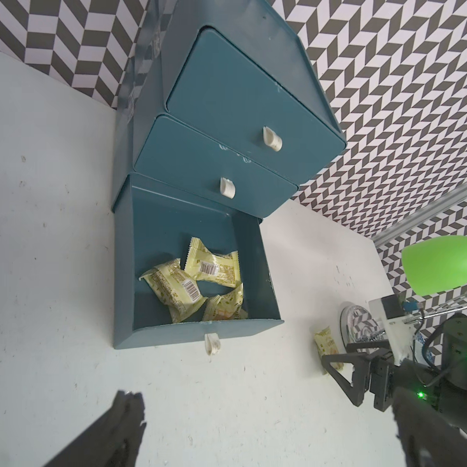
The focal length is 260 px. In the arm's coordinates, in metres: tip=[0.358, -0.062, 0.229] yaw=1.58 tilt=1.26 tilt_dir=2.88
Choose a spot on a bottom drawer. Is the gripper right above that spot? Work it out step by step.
Bottom drawer: at (161, 215)
Where the gripper would land: (91, 444)
Error right in the image: about 0.001 m
Error up in the image: about 0.252 m
Image right, in the arm's axes = (cos(yaw), sin(yaw)) = (cos(1.58), sin(1.58)) = (-0.009, 1.000)
Image up, in the arm's axes = (-sin(yaw), cos(yaw)) = (-1.000, -0.009)
Move = error right * image right + error up * image up = 0.001 * (-0.009, 1.000) + 0.252 * (-1.000, -0.009) = (-0.252, -0.001) m
Target = tip + move = (0.358, -0.062) + (-0.252, -0.001) = (0.106, -0.063) m
Distance to move = sqrt((-0.252)^2 + (-0.001)^2) = 0.252 m
Lined up (within 0.02 m)? 0.252 >= 0.02, so no
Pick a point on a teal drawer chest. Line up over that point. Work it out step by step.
Teal drawer chest: at (229, 132)
Where the gripper would land: (91, 444)
Error right in the image: about 0.000 m
Error up in the image: about 0.223 m
Image right, in the arm's axes = (cos(yaw), sin(yaw)) = (cos(1.58), sin(1.58)) = (-0.009, 1.000)
Image up, in the arm's axes = (-sin(yaw), cos(yaw)) = (-1.000, -0.009)
Move = error right * image right + error up * image up = 0.000 * (-0.009, 1.000) + 0.223 * (-1.000, -0.009) = (-0.223, -0.002) m
Target = tip + move = (0.358, -0.062) + (-0.223, -0.002) = (0.135, -0.064) m
Distance to move = sqrt((-0.223)^2 + (-0.002)^2) = 0.223 m
Lined up before the move (within 0.02 m)? 0.223 >= 0.02, so no
